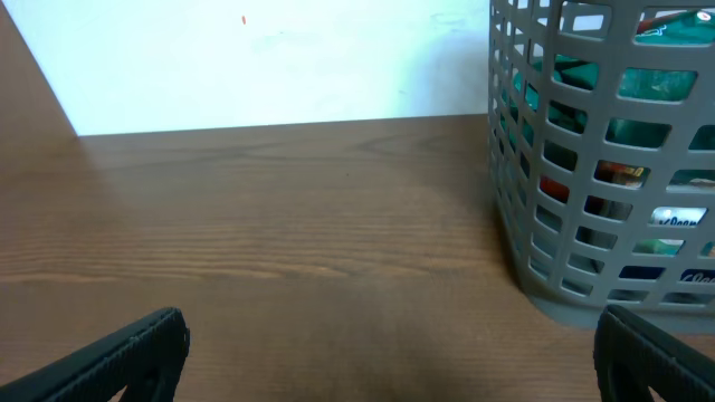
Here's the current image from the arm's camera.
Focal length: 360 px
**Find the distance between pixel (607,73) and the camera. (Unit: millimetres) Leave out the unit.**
155

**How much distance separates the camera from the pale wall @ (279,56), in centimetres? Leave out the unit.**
56.8

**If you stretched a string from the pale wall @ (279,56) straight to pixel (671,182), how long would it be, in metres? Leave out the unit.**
0.527

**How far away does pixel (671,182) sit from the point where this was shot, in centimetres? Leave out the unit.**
17.8

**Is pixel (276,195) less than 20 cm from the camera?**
no

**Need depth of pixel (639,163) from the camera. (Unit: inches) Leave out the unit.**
6.6

